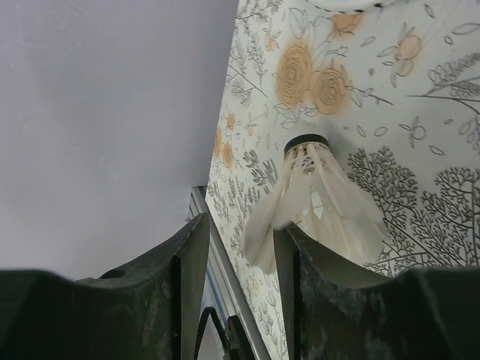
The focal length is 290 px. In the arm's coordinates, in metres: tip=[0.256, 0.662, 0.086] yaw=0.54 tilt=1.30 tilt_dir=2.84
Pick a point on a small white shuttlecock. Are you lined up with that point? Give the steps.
Small white shuttlecock: at (349, 226)
Going straight down, the gripper lands at: (338, 212)
Error right in the picture: about 0.035 m
Error up in the picture: about 0.000 m
Picture right, in the arm's axes = (cos(yaw), sin(yaw)) = (cos(0.54), sin(0.54)) = (0.858, 0.514)
Picture up, in the arm's axes = (-sin(yaw), cos(yaw)) = (-0.514, 0.858)
Move = error right * picture right + error up * picture up = 0.035 * (0.858, 0.514) + 0.000 * (-0.514, 0.858) = (0.030, 0.018) m
New position = tip + move = (0.256, 0.662) + (0.030, 0.018) = (0.286, 0.680) m
Length of the move = sqrt(0.030^2 + 0.018^2) = 0.035 m
Lined up (within 0.02 m)? 0.035 >= 0.02, so no
